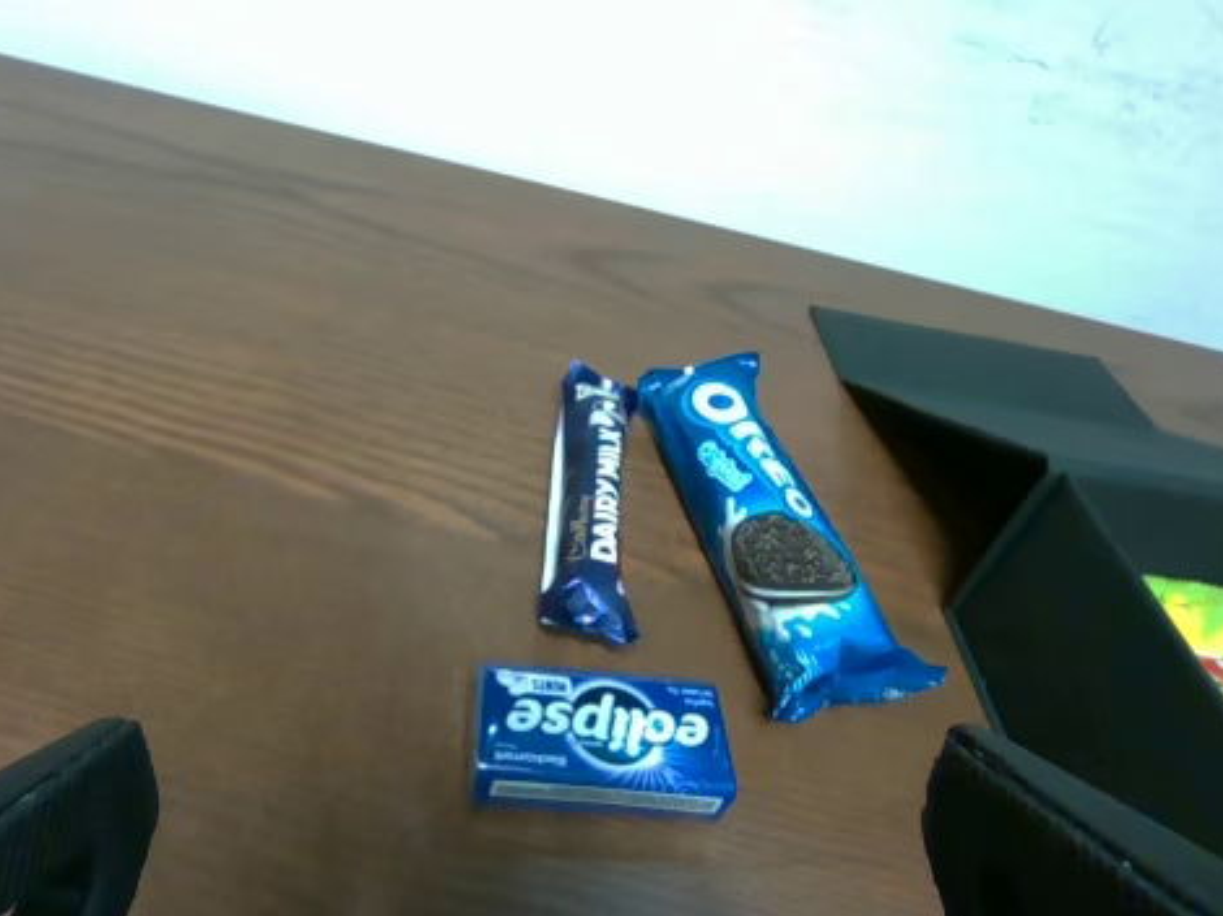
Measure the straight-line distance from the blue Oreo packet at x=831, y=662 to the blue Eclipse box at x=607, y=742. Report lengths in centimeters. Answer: Looks like 7.9 cm.
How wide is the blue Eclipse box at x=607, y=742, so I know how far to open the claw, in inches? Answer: Close to 1.6 in.
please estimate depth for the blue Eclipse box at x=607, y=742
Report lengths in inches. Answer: The blue Eclipse box at x=607, y=742 sits about 9.7 in away.
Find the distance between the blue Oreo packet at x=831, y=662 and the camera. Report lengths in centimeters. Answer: 27.0 cm, roughly.
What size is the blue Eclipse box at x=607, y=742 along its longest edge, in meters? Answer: Approximately 0.075 m.
